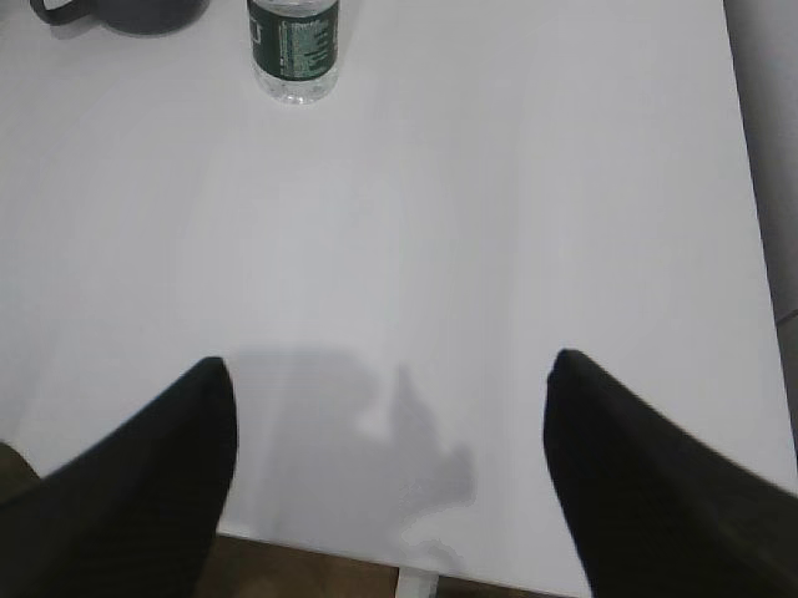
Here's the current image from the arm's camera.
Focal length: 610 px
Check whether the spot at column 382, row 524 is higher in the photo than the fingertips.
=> No
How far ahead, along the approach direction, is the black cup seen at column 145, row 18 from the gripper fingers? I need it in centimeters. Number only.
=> 33.9
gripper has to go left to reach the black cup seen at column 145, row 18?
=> Yes
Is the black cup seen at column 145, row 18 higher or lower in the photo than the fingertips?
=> Higher
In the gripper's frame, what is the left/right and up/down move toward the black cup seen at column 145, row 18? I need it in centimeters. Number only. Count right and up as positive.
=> -15.6, 6.0
